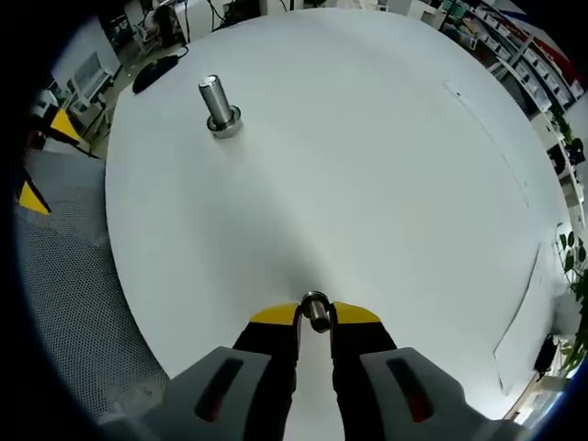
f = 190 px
Prompt: Quick one: the spot at x=419, y=283 or the spot at x=401, y=144, which is farther out from the camera?
Response: The spot at x=401, y=144, by depth.

Prompt: Quick one: the spot at x=249, y=102 or the spot at x=357, y=201, which is farther out from the camera?
Response: The spot at x=249, y=102, by depth.

Prompt: How far away from the viewer does the spot at x=254, y=197 sit, in millimetres?
Response: About 159 millimeters from the camera.

Prompt: Distance of the spot at x=222, y=328 from camera < 300 millimeters? Reply YES or NO.
Response: YES

Prompt: distance from camera to the spot at x=423, y=260, in millimetres?
Response: 151 millimeters from the camera.

Prompt: Please compute the straight-line distance between the spot at x=249, y=102 and the spot at x=423, y=260. Answer in millimetres.
Response: About 244 millimeters, straight-line.

Prompt: How far apart, point to point, are the spot at x=357, y=201 and the spot at x=254, y=197, in millimetres?
Response: I'd say 88 millimeters.

